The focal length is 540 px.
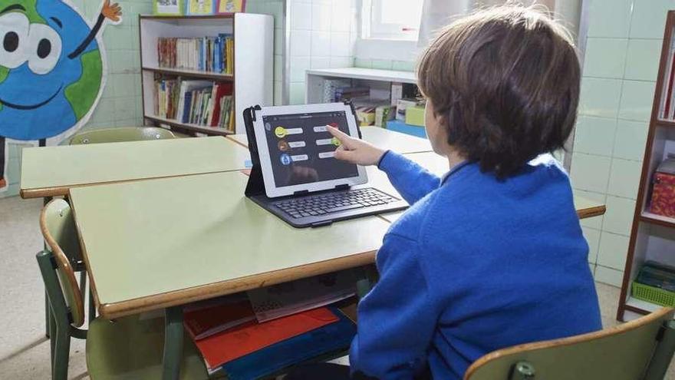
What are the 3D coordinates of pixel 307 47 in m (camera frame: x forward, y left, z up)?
(3.73, 0.21, 0.97)

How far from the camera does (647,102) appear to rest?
2.35 m

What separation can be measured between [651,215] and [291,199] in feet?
5.15

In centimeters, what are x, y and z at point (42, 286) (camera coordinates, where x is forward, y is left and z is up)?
(246, 133, -44)

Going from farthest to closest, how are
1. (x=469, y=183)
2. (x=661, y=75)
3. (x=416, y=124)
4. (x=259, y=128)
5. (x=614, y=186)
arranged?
(x=416, y=124) > (x=614, y=186) > (x=661, y=75) > (x=259, y=128) > (x=469, y=183)

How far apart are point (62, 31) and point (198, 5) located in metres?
0.94

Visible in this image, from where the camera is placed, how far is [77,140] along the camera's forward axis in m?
2.28

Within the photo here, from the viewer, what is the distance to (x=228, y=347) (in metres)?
1.10

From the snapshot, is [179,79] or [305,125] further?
[179,79]

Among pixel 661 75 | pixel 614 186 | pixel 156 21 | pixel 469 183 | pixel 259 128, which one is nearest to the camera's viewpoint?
pixel 469 183

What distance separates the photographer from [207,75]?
379cm

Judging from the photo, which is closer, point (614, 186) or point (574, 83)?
point (574, 83)

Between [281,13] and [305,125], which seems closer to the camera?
[305,125]

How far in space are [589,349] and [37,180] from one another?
150 centimetres

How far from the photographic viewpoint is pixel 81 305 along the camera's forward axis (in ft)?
3.79

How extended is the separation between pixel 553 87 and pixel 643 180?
5.24 feet

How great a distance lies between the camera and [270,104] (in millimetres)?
3801

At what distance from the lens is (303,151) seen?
4.72ft

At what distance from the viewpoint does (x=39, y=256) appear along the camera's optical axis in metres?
1.11

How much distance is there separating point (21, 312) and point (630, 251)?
2.51 meters

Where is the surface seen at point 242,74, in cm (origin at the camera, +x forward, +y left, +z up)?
(357, 62, 76)

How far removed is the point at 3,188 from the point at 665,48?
3895 mm

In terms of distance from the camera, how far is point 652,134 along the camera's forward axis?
2055 mm
